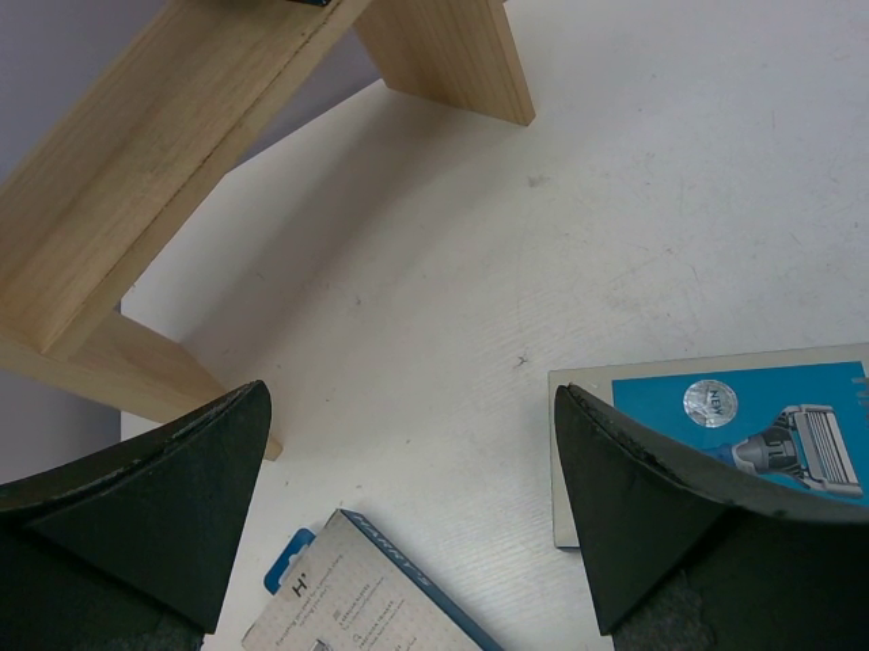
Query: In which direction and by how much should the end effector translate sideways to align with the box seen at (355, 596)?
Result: Maybe 44 mm left.
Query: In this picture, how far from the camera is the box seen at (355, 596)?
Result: Roughly 342 mm.
